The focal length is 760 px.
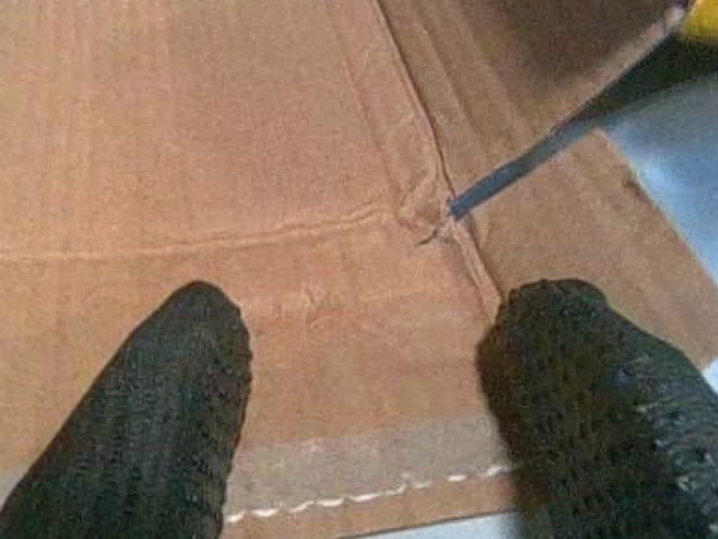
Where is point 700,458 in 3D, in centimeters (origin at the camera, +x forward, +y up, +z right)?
(6.5, -1.6, 2.9)

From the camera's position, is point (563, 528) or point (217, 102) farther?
point (217, 102)

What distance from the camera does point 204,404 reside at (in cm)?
7.6

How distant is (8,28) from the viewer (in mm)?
157

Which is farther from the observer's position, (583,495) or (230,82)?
(230,82)

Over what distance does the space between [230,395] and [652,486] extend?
43 mm

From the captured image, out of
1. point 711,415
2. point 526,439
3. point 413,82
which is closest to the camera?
point 711,415

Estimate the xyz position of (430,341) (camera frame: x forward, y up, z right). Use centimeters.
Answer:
(10.9, -1.0, 1.0)

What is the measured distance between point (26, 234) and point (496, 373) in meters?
0.08

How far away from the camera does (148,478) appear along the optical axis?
0.213 ft

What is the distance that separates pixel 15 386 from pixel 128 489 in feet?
0.14

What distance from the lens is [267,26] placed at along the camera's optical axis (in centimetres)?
16.2

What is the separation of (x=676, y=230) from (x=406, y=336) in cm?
4.5

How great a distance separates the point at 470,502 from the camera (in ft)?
0.30

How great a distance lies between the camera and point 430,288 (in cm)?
11.6

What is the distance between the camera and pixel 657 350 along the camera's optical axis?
77 mm

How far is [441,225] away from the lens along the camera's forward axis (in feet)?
0.41

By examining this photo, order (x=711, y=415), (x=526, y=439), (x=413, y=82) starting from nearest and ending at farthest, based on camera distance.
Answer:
(x=711, y=415) → (x=526, y=439) → (x=413, y=82)

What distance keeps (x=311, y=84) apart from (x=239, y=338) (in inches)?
2.93

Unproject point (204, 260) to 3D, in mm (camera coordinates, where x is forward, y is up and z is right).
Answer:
(120, 1, -25)

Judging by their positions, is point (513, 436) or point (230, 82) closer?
point (513, 436)

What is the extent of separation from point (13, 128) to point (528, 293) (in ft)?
0.33

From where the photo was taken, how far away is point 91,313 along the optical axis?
0.359 feet
